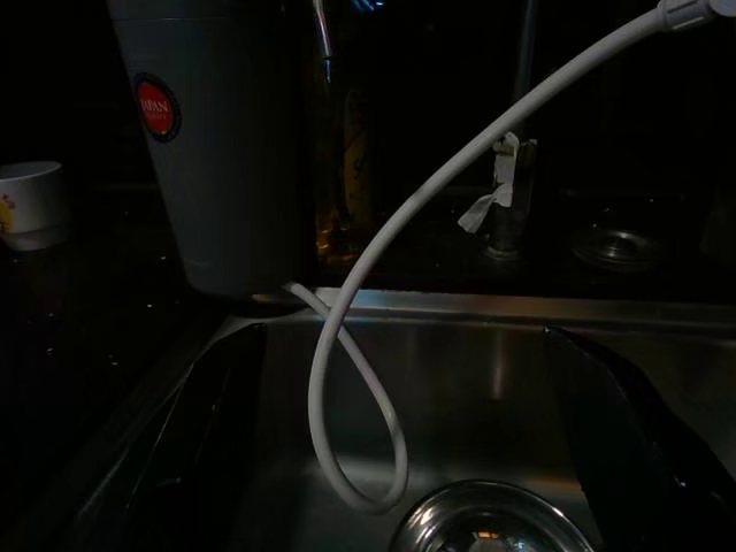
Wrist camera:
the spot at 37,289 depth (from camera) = 42.9 cm
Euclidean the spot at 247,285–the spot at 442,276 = 17.6 cm
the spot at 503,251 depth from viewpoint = 43.9 cm
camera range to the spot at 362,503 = 32.5 cm
